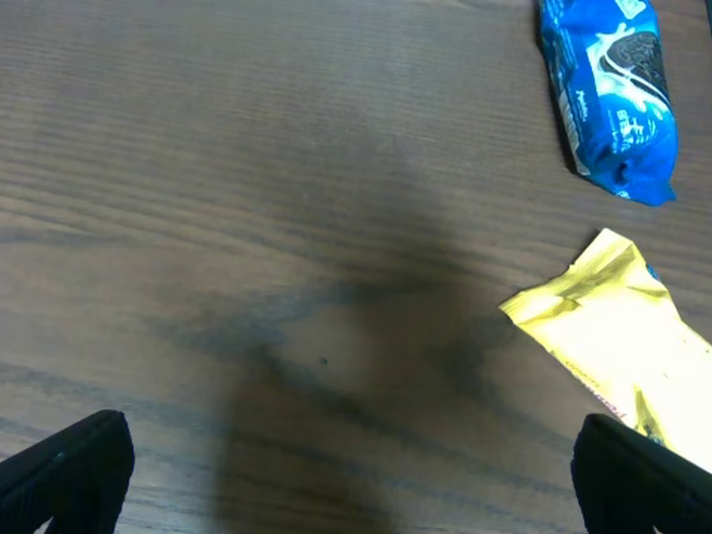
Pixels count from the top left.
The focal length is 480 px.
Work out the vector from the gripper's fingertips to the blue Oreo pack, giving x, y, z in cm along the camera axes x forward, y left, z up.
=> (14.1, -12.4, 15.0)
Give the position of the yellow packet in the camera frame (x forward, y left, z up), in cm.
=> (18.4, -9.7, -1.9)
